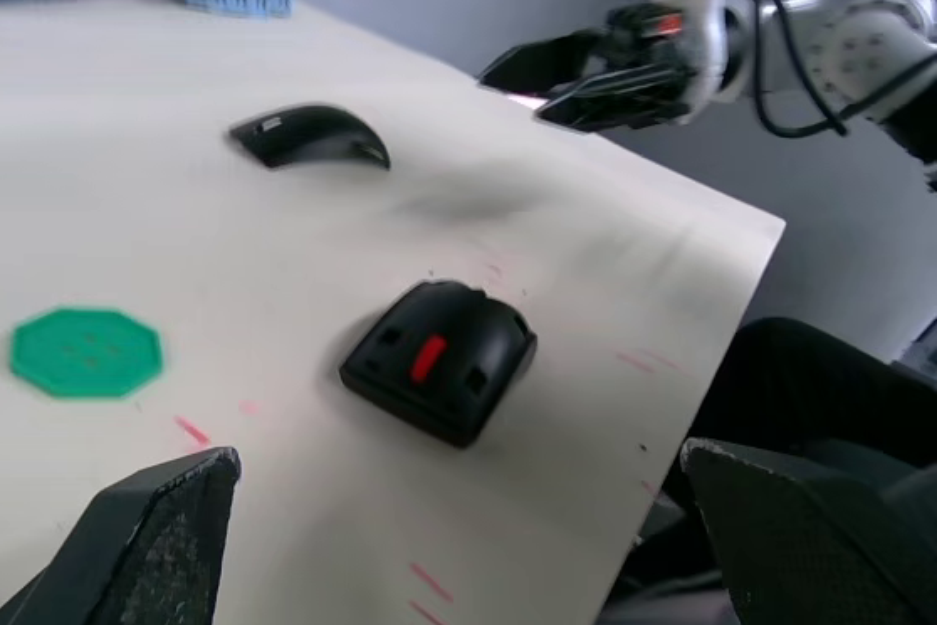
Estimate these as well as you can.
What's the distance to the cover at pixel (311, 136) from the camera position, in centimeters? The depth is 41.9cm.
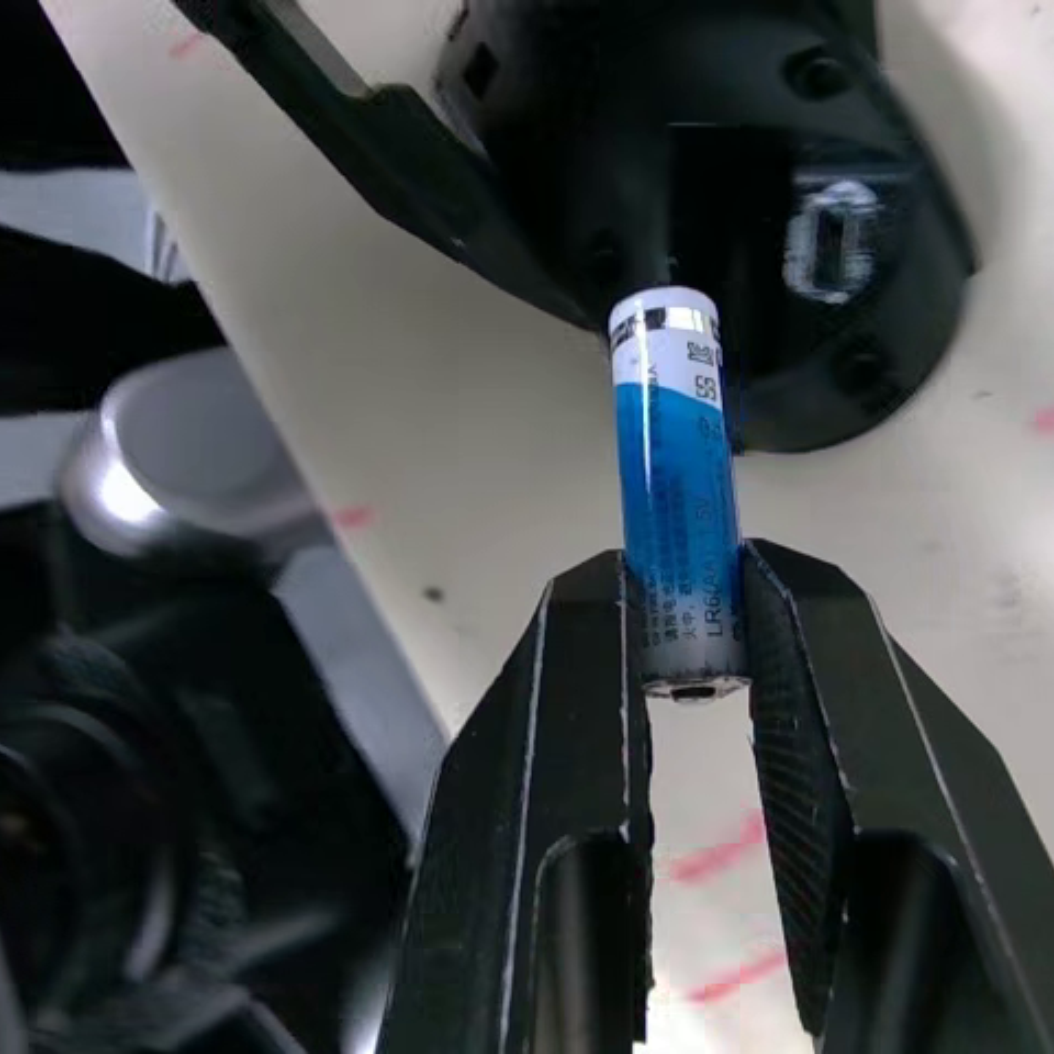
What's the distance to the battery at pixel (675, 484) from the camera position, in centimeters? The depth is 9.7cm.
